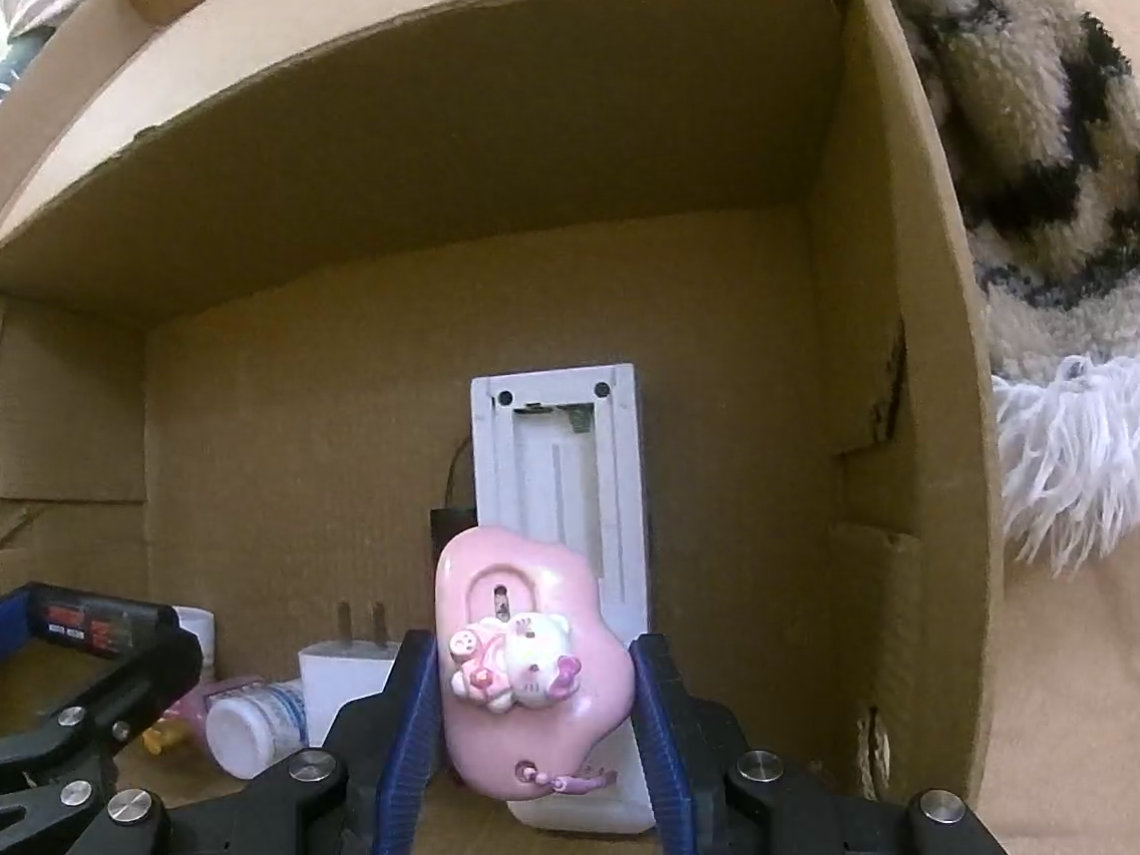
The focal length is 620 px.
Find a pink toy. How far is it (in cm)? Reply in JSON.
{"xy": [533, 671], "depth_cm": 9.9}
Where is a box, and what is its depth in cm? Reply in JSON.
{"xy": [489, 87], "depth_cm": 10.8}
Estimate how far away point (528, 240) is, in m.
0.184
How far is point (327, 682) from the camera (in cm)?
17.4
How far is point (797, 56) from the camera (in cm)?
9.1
